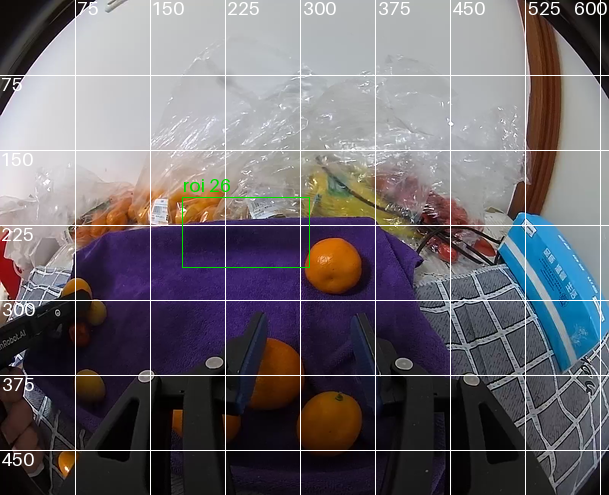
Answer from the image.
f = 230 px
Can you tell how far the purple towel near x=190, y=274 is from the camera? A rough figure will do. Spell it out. twenty-one centimetres
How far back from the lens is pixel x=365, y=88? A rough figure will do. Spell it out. fifteen centimetres
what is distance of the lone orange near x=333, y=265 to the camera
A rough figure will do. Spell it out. sixteen centimetres
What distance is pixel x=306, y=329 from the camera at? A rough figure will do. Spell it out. sixteen centimetres
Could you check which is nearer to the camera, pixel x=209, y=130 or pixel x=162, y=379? pixel x=162, y=379
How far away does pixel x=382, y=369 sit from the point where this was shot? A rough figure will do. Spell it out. seven centimetres
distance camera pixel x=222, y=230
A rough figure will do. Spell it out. twenty-two centimetres
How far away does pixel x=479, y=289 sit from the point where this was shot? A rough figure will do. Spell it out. seventeen centimetres
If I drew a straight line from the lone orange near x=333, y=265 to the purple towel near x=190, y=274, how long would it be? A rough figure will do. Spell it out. fourteen centimetres
